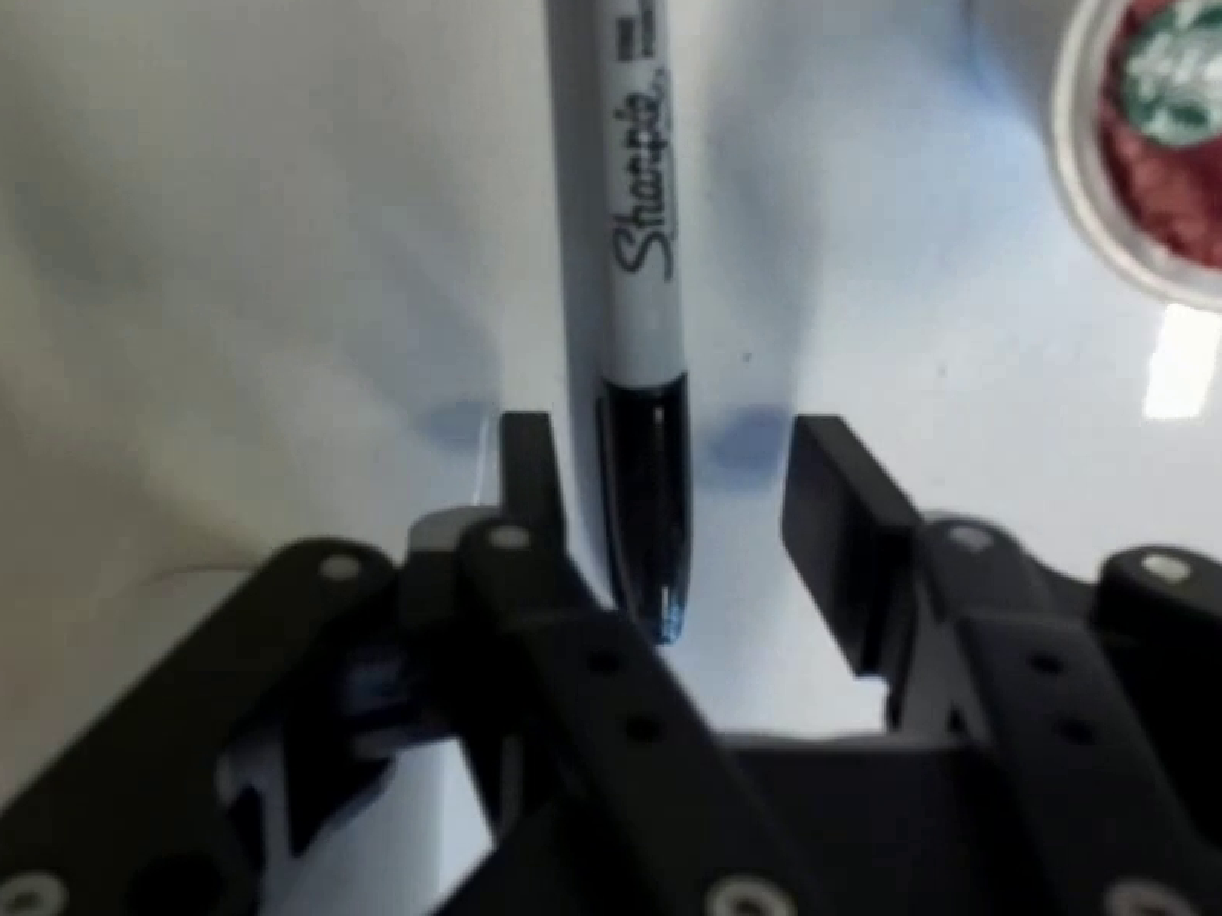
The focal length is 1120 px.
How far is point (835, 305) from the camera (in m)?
0.166
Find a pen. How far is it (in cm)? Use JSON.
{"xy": [643, 409], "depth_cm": 16.4}
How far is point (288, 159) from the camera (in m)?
0.162
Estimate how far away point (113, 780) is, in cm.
8.8
